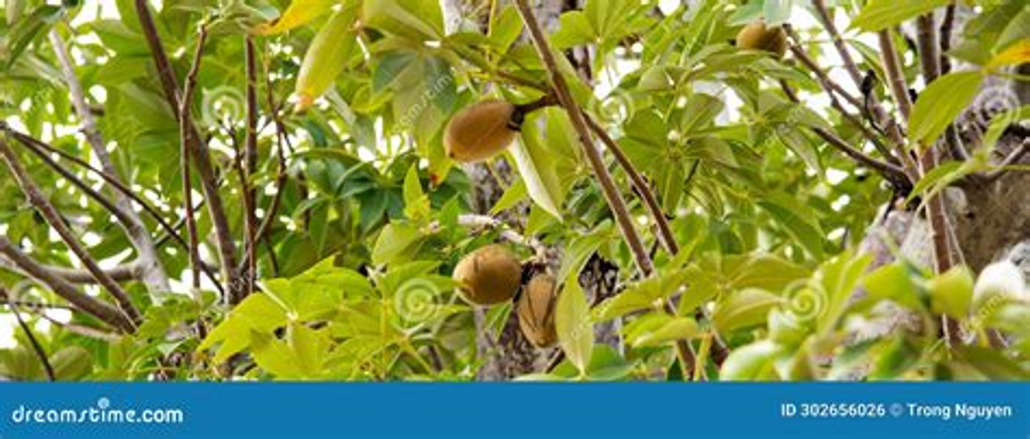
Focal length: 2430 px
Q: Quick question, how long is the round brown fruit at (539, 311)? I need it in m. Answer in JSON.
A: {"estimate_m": 0.11}
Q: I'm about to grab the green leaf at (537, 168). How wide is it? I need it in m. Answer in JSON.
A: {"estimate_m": 0.05}
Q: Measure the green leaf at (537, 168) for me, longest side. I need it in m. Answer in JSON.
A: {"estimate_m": 0.13}
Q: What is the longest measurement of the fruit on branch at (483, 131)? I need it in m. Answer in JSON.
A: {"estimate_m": 0.11}
